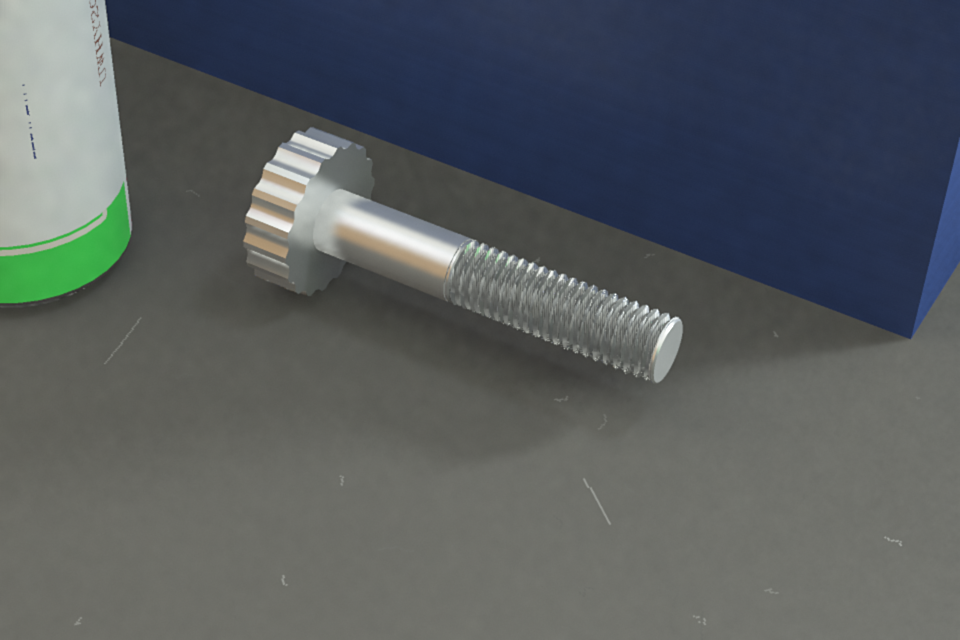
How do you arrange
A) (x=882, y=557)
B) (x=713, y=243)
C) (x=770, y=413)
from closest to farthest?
(x=882, y=557) → (x=770, y=413) → (x=713, y=243)

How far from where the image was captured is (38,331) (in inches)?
17.32

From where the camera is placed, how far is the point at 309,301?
451 millimetres

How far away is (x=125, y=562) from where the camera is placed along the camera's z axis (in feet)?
1.270

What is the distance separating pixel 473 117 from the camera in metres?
0.479

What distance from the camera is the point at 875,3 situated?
39.9 centimetres

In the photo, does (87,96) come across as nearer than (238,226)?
Yes

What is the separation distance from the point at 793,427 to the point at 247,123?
0.175 metres

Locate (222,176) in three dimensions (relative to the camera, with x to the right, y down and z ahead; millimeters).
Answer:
(-67, -37, 487)

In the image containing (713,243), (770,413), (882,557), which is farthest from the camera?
(713,243)

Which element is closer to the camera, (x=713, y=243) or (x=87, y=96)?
(x=87, y=96)

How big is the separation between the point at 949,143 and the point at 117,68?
23.6 centimetres

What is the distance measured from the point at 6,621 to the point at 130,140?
164 millimetres

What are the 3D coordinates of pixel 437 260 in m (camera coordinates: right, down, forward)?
(-0.010, -0.014, 0.425)

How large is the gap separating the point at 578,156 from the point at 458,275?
0.198 feet

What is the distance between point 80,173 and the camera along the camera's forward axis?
0.426m

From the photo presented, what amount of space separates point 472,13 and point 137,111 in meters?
0.105

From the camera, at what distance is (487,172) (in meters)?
0.487

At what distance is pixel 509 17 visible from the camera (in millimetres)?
454

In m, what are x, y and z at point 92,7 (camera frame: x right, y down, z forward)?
(-0.085, -0.068, 0.409)

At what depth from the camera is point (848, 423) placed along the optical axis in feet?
1.391

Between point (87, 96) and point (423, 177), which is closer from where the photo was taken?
point (87, 96)

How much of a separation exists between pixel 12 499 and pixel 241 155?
5.13 inches
